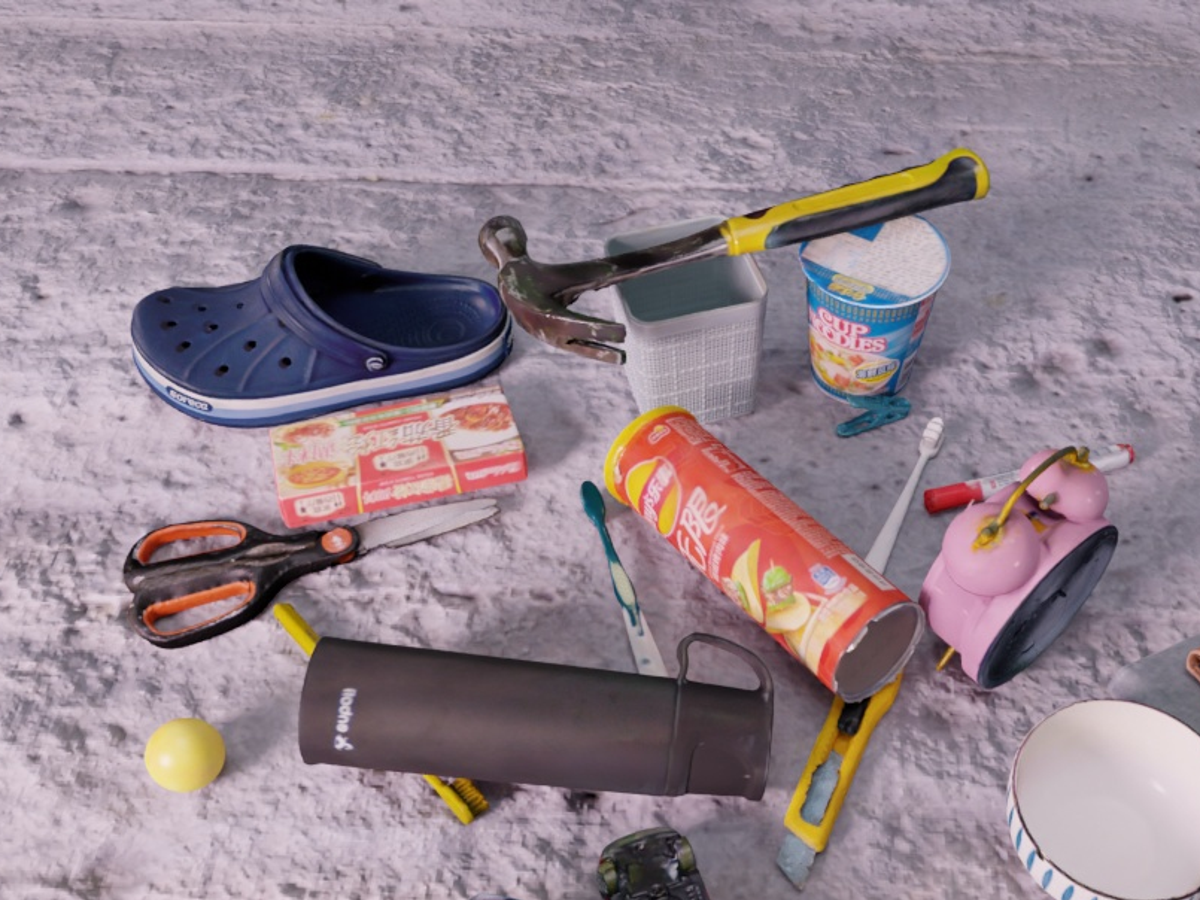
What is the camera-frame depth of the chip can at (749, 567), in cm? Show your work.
Opposite edges: (619, 431), (900, 670)
True size across the line of sight ≈ 21.8 cm
Size in pixels = sqrt((900 - 619)^2 + (670 - 431)^2) = 369 px
Focal length ≈ 1370 px
Depth = focal length * true size / size in pixels = 1370 * 21.8 / 369 = 80.9 cm
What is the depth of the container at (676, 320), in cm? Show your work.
Opposite edges: (703, 218), (703, 423)
True size across the line of sight ≈ 13.5 cm
Size in pixels = 423 - 218 = 205 px
Depth = focal length * true size / size in pixels = 1370 * 13.5 / 205 = 90.2 cm
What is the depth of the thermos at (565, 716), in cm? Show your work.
Opposite edges: (299, 701), (773, 719)
True size across the line of sight ≈ 25.5 cm
Size in pixels = sqrt((773 - 299)^2 + (719 - 701)^2) = 474 px
Depth = focal length * true size / size in pixels = 1370 * 25.5 / 474 = 73.7 cm
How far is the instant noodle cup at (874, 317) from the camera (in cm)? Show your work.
Opposite edges: (882, 223), (881, 396)
True size across the line of sight ≈ 11.6 cm
Size in pixels = sqrt((882 - 881)^2 + (396 - 223)^2) = 173 px
Depth = focal length * true size / size in pixels = 1370 * 11.6 / 173 = 91.9 cm
